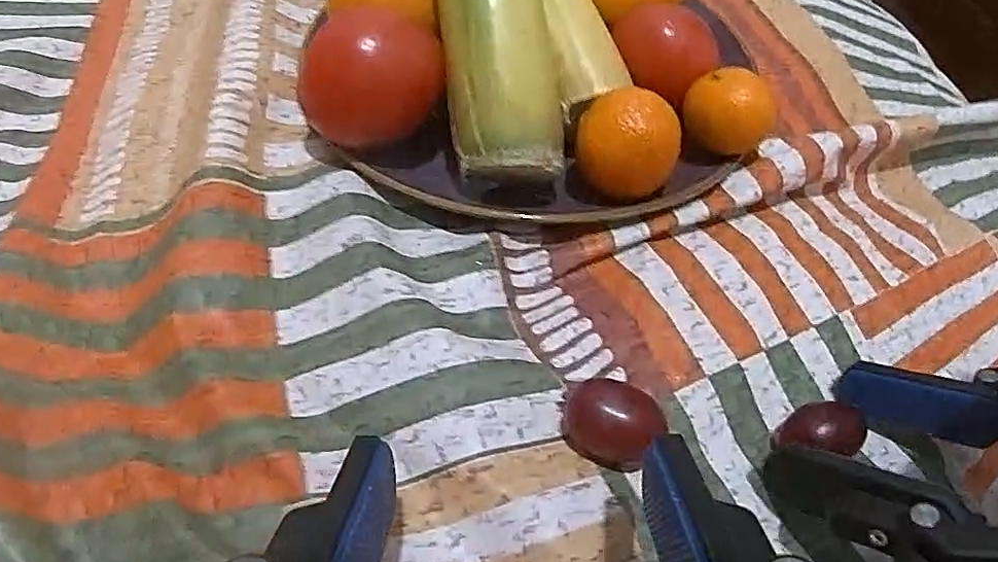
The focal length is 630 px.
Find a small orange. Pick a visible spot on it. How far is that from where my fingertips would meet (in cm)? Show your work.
Where the fingertips would meet: pixel (521, 455), depth ≈ 13.1 cm
Small orange: pixel (626, 148), depth ≈ 19.5 cm
Ahead = object depth - fingertip depth = 19.5 - 13.1 = 6.4 cm
Right of the fingertips ≈ 3.3 cm
Down from the fingertips ≈ -7.9 cm
Straight-line distance = √(ahead² + right² + down²) = √(6.4² + 3.3² + (-7.9)²) = 10.7 cm
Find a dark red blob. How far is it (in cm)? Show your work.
Pixel: (609, 418)
Edge pixels: (592, 459), (629, 385)
Span in pixels = √((629 - 592)² + (459 - 385)²) = 83 px
Actual span ≈ 2.1 cm
Distance from the camera = focal length × actual span / span in pixels = 630 × 2.1 / 83 = 15.9 cm
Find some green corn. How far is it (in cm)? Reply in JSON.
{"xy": [495, 28], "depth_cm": 18.7}
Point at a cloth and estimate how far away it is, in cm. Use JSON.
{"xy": [55, 307], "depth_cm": 17.0}
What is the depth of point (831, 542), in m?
0.15
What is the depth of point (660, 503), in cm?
10.1
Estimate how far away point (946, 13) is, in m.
1.62
